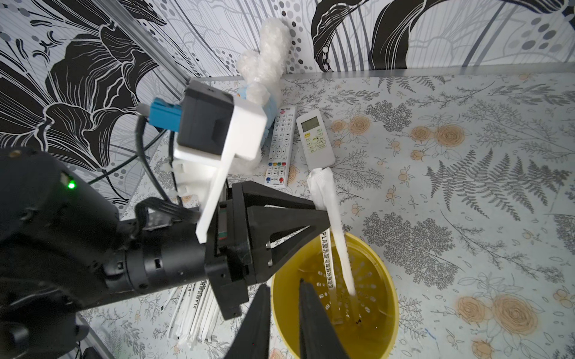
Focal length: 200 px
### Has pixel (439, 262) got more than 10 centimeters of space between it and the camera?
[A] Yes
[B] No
A

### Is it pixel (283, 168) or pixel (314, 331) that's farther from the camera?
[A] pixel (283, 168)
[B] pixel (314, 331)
A

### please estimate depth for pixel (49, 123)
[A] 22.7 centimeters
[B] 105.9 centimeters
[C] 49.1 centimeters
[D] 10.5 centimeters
C

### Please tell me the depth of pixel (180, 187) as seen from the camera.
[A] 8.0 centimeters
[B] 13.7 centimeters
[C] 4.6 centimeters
B

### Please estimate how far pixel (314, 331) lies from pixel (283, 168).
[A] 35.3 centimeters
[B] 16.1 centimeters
A

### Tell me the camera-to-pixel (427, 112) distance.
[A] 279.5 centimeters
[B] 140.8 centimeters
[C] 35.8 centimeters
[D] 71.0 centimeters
C

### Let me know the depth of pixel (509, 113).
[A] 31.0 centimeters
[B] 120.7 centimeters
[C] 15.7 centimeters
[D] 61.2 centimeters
A

